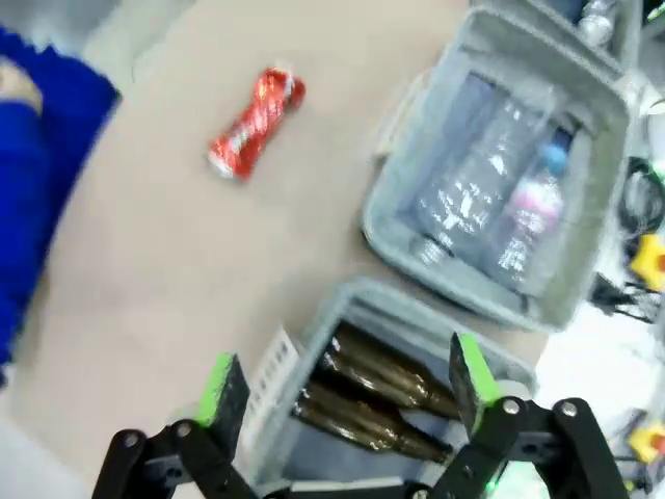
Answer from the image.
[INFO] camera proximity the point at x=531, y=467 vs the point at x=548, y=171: point at x=548, y=171
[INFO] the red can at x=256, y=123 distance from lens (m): 0.355
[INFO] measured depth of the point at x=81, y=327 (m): 0.377
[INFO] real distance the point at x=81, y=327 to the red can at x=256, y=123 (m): 0.314
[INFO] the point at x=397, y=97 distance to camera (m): 0.406
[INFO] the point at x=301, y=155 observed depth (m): 0.398
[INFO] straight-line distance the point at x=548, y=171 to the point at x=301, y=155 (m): 0.288
